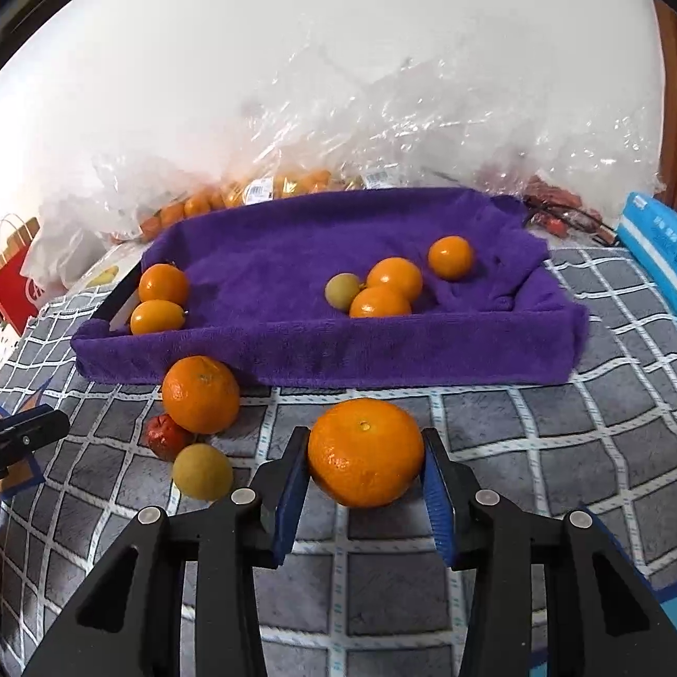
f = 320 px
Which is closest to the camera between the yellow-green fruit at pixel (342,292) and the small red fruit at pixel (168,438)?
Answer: The small red fruit
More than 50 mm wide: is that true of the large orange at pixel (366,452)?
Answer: No
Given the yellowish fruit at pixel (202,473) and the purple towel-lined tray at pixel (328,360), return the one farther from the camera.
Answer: The purple towel-lined tray
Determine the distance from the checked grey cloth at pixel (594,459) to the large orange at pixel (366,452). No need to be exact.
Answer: Approx. 110 mm
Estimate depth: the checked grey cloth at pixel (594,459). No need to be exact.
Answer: Approx. 116 mm
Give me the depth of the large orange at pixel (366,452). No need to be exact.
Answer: Approx. 96 mm
